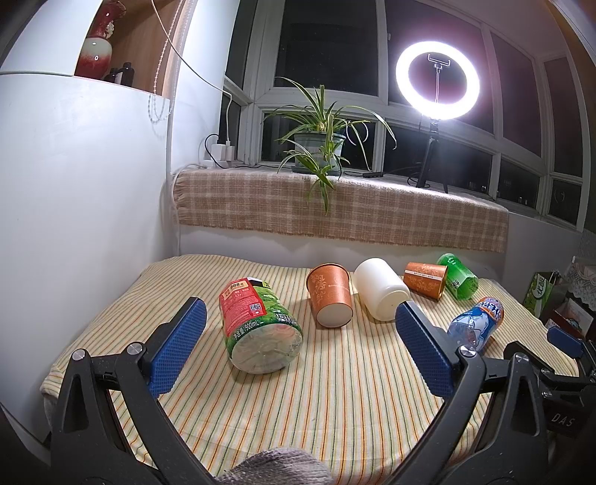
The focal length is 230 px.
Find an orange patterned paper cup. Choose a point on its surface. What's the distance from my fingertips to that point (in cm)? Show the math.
Where the fingertips would meet: at (298, 295), depth: about 13.1 cm
Orange patterned paper cup: at (327, 282), depth: about 32.8 cm
Ahead = object depth - fingertip depth = 32.8 - 13.1 = 19.7 cm
Right of the fingertips: about 4.3 cm
Down from the fingertips: about 3.3 cm
Straight-line distance = sqrt(ahead^2 + right^2 + down^2) = sqrt(19.7^2 + 4.3^2 + 3.3^2) = 20.4 cm
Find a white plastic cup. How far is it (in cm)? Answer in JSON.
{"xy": [381, 290], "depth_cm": 31.5}
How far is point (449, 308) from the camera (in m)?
0.360
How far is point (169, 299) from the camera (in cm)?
32.7
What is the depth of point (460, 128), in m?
1.049
